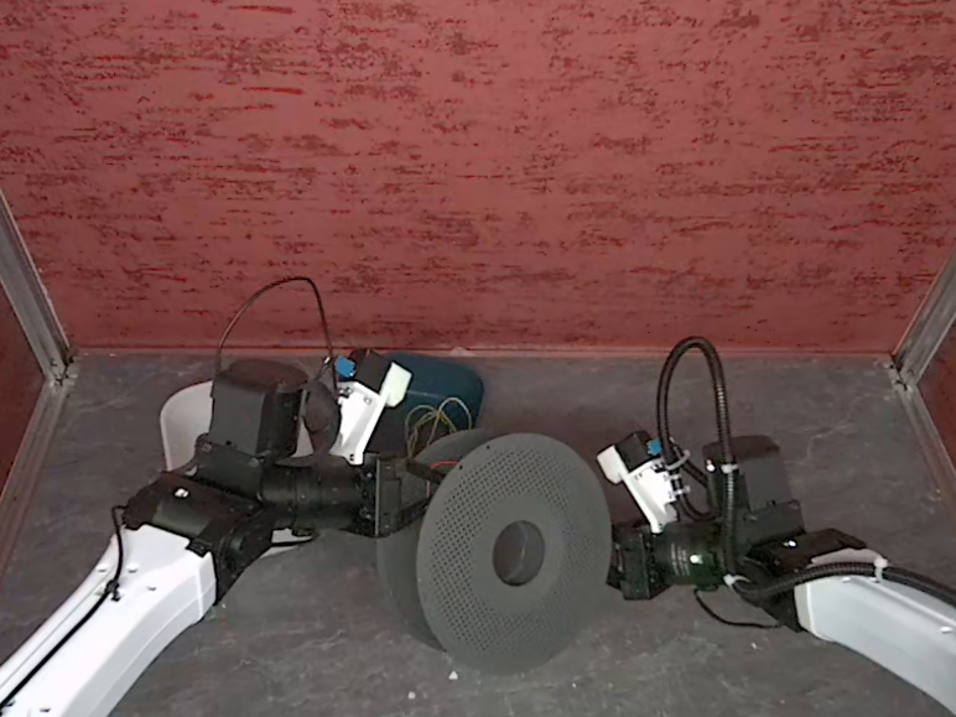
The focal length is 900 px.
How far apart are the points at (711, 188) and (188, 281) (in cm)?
66.9
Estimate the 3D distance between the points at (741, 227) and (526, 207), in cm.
26.8
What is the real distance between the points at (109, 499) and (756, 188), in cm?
86.0
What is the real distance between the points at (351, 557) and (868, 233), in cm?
74.8
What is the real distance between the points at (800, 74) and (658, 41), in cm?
16.1
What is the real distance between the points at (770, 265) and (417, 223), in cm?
45.6
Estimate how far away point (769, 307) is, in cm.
119.6
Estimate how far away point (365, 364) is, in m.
0.72
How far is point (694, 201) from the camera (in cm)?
106.4
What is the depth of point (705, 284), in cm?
117.3
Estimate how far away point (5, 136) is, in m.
1.02
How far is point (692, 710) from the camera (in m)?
0.93
